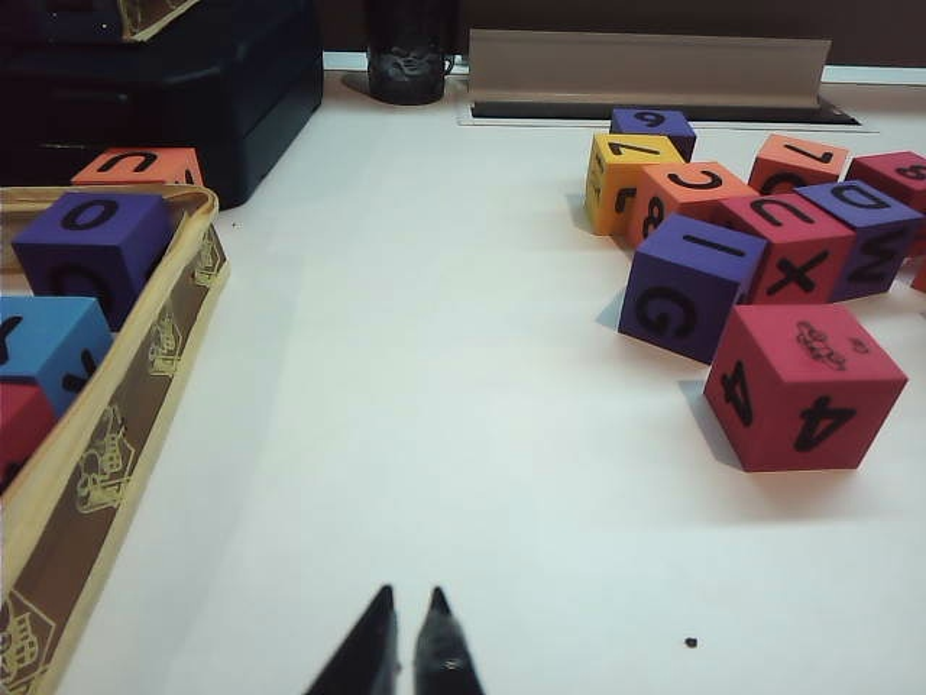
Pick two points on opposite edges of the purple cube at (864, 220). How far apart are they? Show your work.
Real span ~ 6.9 cm
Edges: (850, 179), (887, 289)
Span in the image = sqrt((887 - 850)**2 + (289 - 179)**2) = 116 px
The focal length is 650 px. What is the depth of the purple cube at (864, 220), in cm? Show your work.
Distance from the camera = focal length * real span / span in the image = 650 * 6.9 / 116 = 38.7 cm
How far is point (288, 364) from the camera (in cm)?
32.3
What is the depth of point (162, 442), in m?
0.277
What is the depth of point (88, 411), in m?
0.225
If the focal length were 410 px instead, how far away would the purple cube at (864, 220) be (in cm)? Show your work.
Distance from the camera = focal length * real span / span in the image = 410 * 6.9 / 116 = 24.4 cm
